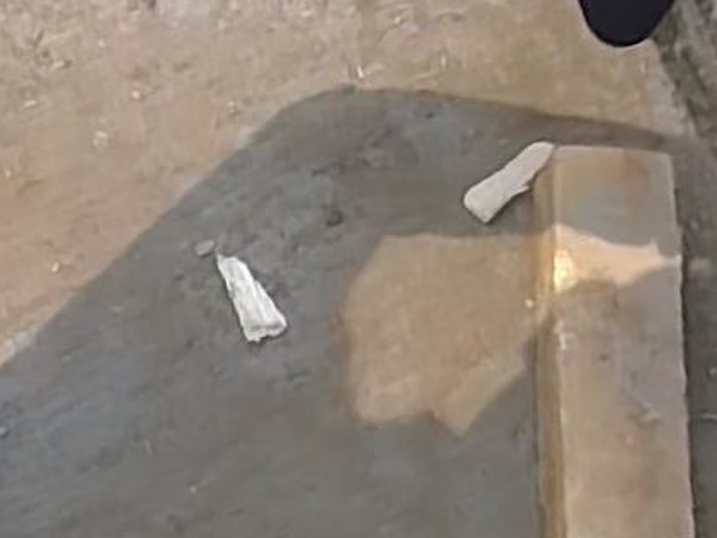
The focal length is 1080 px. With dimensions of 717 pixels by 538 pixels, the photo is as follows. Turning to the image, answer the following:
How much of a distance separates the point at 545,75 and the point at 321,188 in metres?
0.147

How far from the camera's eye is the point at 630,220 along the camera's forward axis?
55.5 cm

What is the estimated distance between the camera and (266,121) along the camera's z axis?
60.8 cm

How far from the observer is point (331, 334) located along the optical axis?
56.4 cm

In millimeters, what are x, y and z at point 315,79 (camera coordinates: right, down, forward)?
(-25, -107, 624)

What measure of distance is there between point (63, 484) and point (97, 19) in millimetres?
270

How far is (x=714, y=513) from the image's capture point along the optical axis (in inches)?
21.51

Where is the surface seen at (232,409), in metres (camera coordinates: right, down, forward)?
(-0.064, 0.071, 0.543)

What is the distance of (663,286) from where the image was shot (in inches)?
21.29

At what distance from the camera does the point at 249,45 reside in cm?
62.5

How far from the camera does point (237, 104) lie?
0.610 m

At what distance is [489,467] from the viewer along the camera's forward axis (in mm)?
544

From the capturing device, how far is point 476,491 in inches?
21.16

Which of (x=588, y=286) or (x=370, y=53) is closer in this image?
(x=588, y=286)

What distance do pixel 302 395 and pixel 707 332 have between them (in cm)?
22.0

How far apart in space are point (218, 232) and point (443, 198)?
12.4 centimetres

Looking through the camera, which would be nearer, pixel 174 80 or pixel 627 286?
pixel 627 286

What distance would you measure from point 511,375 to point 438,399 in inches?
1.60

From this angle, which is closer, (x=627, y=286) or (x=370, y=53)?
(x=627, y=286)

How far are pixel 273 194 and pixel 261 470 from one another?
0.500ft

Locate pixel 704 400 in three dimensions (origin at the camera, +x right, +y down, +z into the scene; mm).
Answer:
(179, 69, 574)
